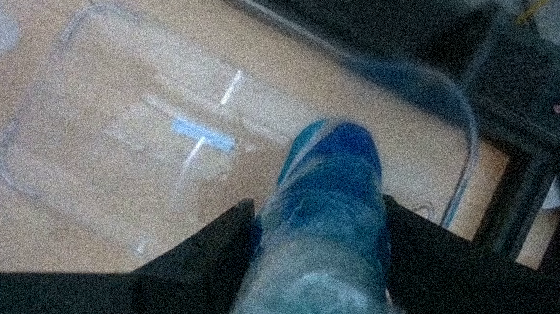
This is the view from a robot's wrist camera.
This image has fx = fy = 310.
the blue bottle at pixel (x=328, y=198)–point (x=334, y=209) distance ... 4 mm
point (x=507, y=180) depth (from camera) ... 227 mm
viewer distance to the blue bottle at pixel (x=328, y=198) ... 82 mm
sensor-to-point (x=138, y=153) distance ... 218 mm
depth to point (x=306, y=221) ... 77 mm
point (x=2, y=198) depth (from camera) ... 211 mm
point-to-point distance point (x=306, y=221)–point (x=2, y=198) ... 239 mm
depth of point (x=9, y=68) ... 215 mm
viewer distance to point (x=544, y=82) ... 528 mm
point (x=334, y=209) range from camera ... 78 mm
